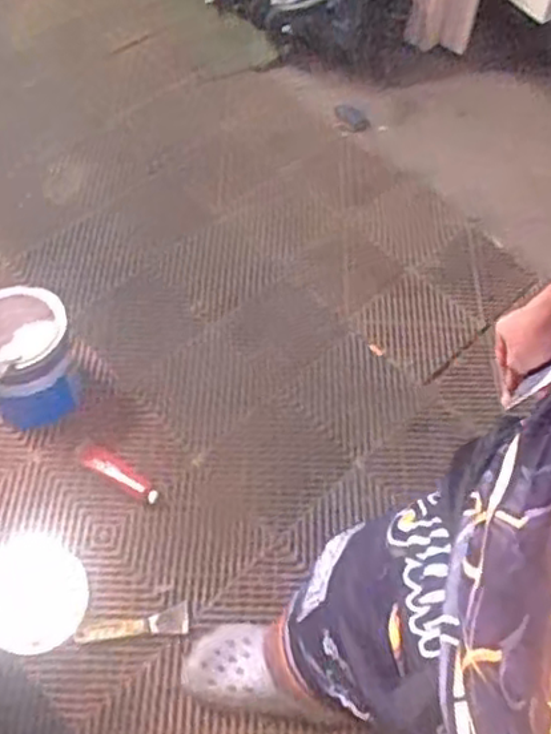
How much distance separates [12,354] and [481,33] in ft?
4.949

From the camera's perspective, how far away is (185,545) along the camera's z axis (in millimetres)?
1446

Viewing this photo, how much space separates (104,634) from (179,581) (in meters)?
0.137

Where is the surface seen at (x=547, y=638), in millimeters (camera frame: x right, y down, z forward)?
(114, 112, 357)

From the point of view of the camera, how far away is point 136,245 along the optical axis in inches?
69.65

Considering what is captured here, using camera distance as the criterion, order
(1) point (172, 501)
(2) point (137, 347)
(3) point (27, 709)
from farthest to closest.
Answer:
(2) point (137, 347) > (1) point (172, 501) > (3) point (27, 709)

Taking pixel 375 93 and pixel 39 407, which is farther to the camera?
pixel 375 93

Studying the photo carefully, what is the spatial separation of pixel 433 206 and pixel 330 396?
1.767 ft

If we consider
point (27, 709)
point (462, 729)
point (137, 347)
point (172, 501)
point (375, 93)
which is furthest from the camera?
point (375, 93)

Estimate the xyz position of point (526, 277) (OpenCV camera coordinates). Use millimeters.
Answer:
(529, -189, 1712)

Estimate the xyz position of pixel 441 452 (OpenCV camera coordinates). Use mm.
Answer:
(307, 156, 1553)

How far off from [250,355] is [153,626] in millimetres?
525

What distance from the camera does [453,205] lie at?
5.985ft

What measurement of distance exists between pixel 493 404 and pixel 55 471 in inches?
31.92

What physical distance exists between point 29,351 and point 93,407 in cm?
15.8

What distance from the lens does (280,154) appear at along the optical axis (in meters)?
1.936

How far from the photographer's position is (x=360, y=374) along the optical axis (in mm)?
1624

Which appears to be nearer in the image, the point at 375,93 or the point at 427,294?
the point at 427,294

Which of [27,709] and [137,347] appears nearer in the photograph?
[27,709]

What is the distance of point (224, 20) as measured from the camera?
7.024 ft

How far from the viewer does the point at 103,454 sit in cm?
153.4

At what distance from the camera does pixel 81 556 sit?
1422mm

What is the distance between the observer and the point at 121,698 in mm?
1306
